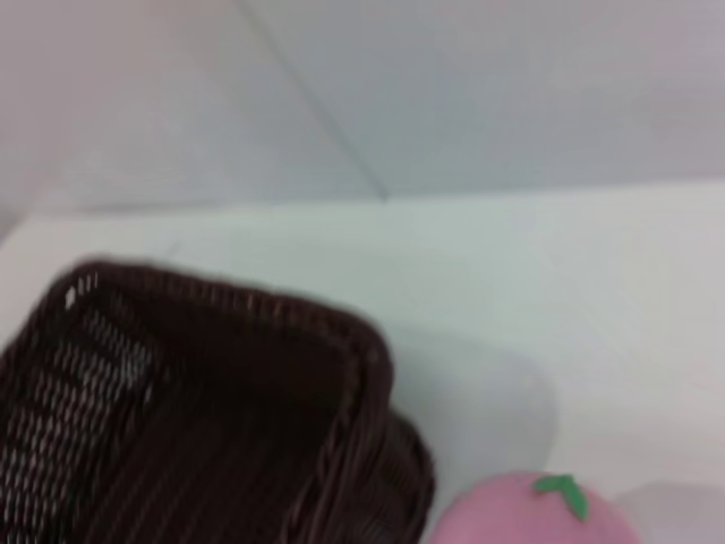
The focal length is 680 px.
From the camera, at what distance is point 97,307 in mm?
436

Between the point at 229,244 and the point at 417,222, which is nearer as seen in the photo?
the point at 417,222

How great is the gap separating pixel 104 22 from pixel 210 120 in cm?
8.7

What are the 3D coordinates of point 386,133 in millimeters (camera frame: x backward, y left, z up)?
(-405, -10, 83)

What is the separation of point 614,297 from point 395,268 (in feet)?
0.460

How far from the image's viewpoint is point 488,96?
34.6 centimetres

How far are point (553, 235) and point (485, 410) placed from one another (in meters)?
0.105

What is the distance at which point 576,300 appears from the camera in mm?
340

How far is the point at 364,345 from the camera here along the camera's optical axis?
25.7cm

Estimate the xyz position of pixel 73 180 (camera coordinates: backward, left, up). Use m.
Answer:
(-0.674, 0.289, 0.090)

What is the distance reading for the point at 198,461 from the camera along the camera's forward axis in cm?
40.6

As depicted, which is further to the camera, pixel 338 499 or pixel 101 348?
pixel 101 348

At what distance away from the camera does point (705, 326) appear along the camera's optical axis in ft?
0.972

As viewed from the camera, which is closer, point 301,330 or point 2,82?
point 301,330

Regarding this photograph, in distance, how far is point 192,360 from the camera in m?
0.431

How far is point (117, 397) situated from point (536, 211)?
0.950ft

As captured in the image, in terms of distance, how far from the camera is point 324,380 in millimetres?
318

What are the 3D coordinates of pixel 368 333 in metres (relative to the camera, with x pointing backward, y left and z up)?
(-0.260, 0.001, -0.023)

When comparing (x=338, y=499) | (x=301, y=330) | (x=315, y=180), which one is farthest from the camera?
(x=315, y=180)

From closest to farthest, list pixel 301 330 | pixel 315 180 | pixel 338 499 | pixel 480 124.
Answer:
pixel 338 499, pixel 301 330, pixel 480 124, pixel 315 180

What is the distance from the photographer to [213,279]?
1.130 ft

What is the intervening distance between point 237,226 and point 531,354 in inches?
11.87

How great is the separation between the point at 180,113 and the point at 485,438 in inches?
12.27
